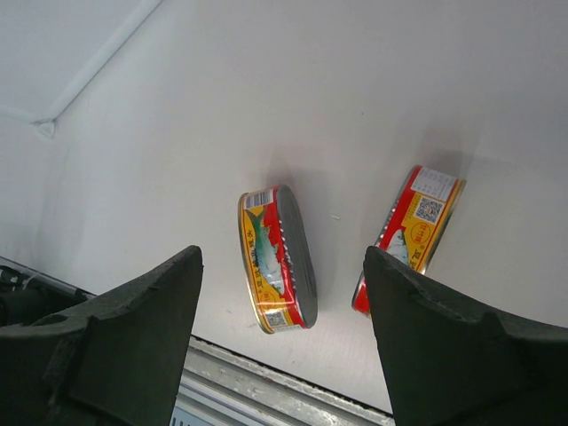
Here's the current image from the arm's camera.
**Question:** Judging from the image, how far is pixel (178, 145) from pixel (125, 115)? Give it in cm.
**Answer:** 10.5 cm

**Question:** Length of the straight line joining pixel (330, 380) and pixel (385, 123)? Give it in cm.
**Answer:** 27.4 cm

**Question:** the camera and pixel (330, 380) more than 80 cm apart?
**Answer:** no

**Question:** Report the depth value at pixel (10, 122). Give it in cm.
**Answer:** 57.2 cm

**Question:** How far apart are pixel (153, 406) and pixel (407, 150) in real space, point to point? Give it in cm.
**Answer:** 32.2 cm

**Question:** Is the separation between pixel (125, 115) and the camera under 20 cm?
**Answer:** no

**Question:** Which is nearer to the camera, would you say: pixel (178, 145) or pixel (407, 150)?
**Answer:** pixel (407, 150)

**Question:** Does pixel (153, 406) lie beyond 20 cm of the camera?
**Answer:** no

